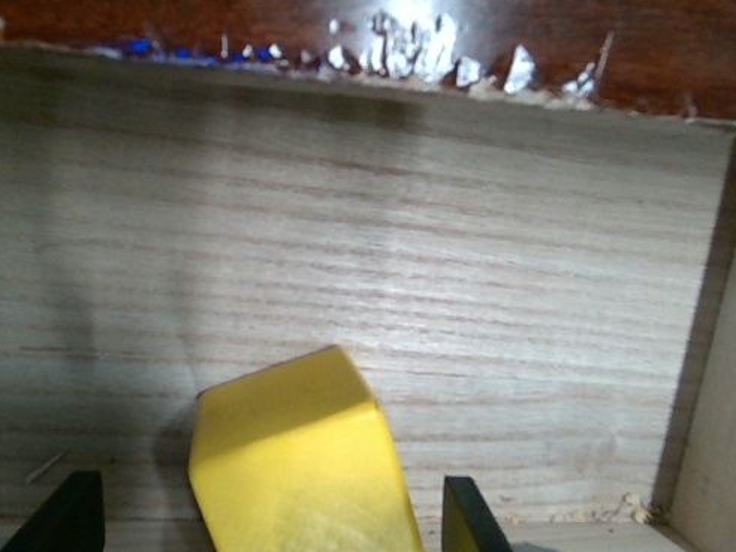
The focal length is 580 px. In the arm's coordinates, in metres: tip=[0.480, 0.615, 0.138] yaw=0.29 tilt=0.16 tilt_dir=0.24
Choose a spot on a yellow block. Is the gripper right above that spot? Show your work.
Yellow block: at (298, 479)
Where the gripper would land: (278, 489)
Gap right in the image ≈ 0.002 m
Gap up in the image ≈ 0.015 m
Image right, in the arm's axes = (cos(yaw), sin(yaw)) = (cos(0.29), sin(0.29)) = (0.958, 0.286)
Image up, in the arm's axes = (-sin(yaw), cos(yaw)) = (-0.286, 0.958)
Move = gap right × image right + gap up × image up = 0.002 × (0.958, 0.286) + 0.015 × (-0.286, 0.958) = (-0.002, 0.015) m
Target = tip + move = (0.480, 0.615) + (-0.002, 0.015) = (0.478, 0.630) m
Distance to move = √((-0.002)² + 0.015²) = 0.015 m
Lined up (within 0.02 m)? 0.015 < 0.02, so yes
